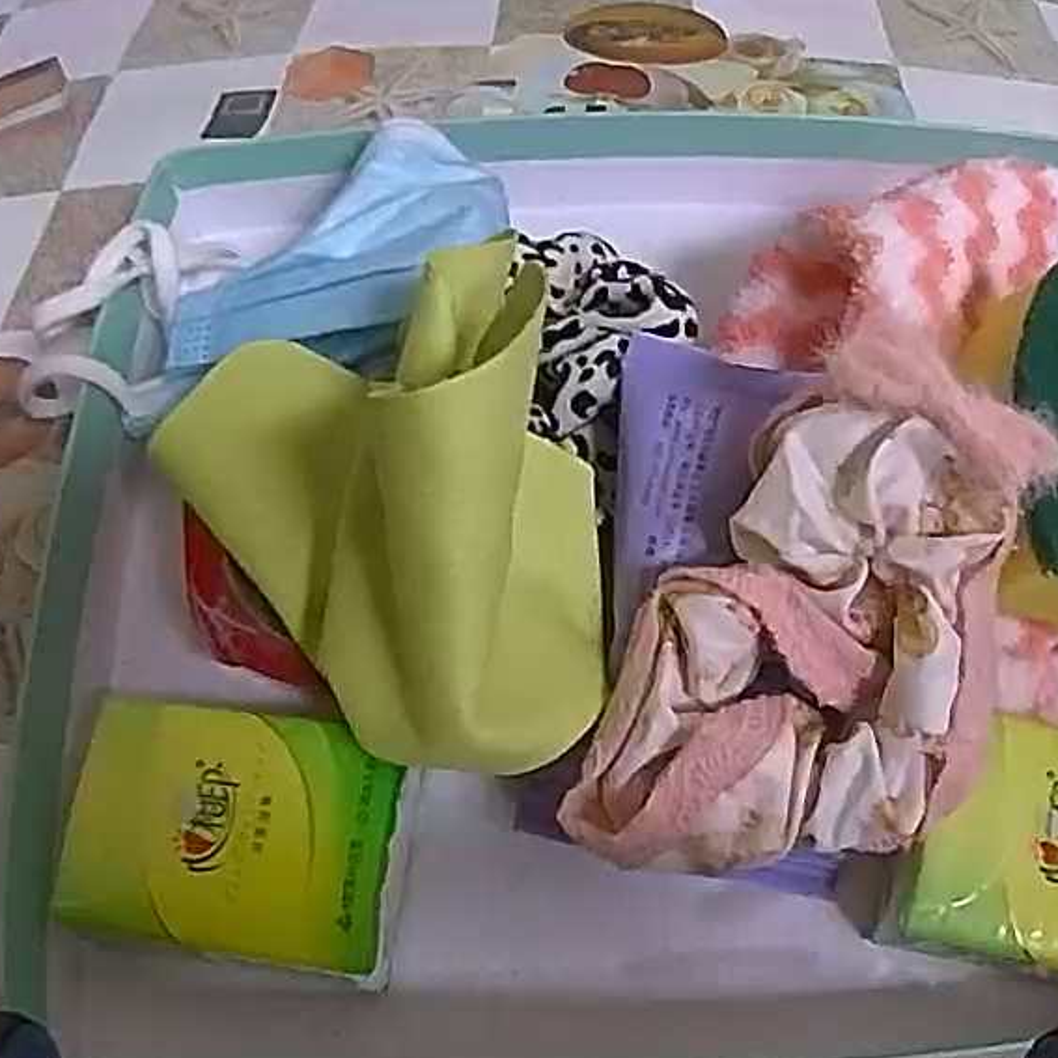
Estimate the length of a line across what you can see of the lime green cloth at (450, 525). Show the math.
Real size ≈ 6.6 cm
Endpoints: (277, 611), (583, 461)
Apparent size = √((583 - 277)² + (611 - 461)²) = 341 px
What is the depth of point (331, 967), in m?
0.195
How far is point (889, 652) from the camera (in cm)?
18.9
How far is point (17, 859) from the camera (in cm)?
20.2
